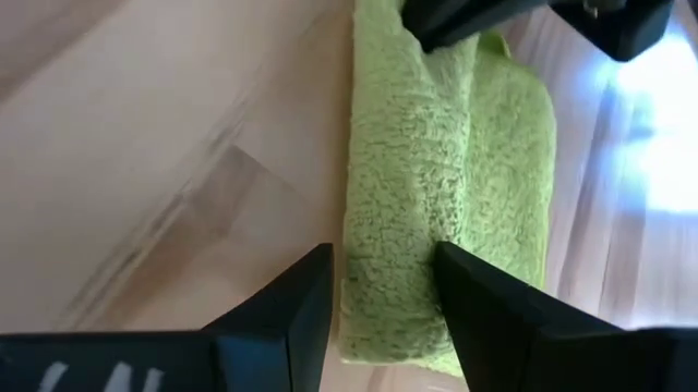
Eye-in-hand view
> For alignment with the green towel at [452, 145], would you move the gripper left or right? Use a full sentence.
The lateral correction needed for the green towel at [452, 145] is to the right.
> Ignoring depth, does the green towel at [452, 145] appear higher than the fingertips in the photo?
Yes.
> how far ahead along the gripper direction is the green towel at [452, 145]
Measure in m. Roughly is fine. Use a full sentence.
The approach depth from the fingertips to the green towel at [452, 145] is about 0.02 m.
